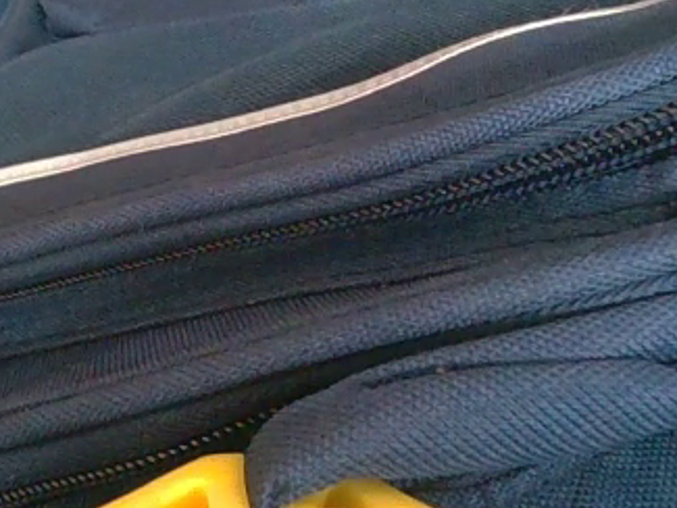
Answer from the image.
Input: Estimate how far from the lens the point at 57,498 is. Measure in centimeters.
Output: 12.4 cm.
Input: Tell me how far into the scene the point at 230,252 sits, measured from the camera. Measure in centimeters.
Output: 12.6 cm.
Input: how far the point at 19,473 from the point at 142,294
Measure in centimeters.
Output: 3.3 cm.
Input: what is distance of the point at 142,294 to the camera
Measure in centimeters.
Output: 12.7 cm.
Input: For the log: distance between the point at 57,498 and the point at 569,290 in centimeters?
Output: 8.0 cm.
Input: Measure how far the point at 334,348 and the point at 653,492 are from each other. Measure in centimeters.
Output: 4.4 cm.
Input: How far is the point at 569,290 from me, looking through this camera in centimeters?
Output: 10.7 cm.
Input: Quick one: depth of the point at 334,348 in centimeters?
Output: 11.2 cm.
